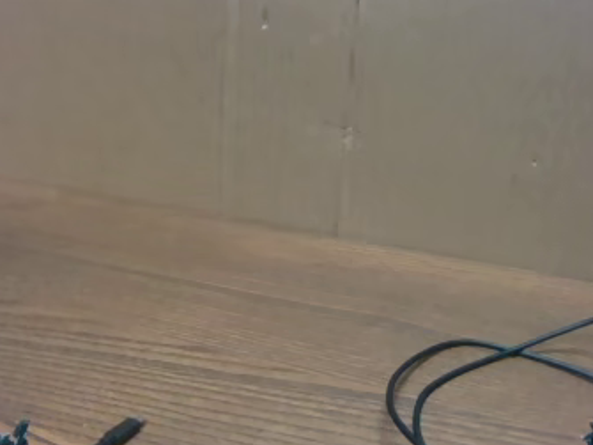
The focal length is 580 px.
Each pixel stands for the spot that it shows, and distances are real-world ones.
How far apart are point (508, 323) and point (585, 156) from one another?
188 millimetres

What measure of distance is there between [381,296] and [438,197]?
0.145 m

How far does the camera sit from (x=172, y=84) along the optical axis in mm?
682

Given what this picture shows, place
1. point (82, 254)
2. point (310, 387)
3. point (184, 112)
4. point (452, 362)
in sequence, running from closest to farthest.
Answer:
point (310, 387), point (452, 362), point (82, 254), point (184, 112)

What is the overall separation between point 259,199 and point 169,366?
0.299 meters

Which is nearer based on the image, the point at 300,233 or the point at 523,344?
the point at 523,344

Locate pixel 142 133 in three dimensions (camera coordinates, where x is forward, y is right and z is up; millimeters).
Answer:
(715, -189, 108)

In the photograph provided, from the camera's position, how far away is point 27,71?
745 millimetres

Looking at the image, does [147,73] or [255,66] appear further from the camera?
[147,73]

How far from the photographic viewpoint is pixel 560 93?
21.59 inches

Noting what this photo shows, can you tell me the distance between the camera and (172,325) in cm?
47.6

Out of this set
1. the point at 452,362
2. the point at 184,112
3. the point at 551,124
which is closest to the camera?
the point at 452,362

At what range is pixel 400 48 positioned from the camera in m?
0.587

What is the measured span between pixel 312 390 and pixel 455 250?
0.289 m

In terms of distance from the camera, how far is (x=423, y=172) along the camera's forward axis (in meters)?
0.614

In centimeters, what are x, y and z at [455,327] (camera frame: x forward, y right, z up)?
(49.2, 13.8, -9.1)

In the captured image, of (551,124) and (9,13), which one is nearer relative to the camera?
(551,124)

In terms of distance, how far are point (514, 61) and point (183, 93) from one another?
1.196 feet

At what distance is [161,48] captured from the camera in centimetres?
67.4

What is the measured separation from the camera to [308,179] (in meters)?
0.660

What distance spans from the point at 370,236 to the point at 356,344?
0.701ft

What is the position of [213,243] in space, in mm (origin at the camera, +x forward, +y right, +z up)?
(635, -91, -24)

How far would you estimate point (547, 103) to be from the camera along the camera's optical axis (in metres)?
0.555
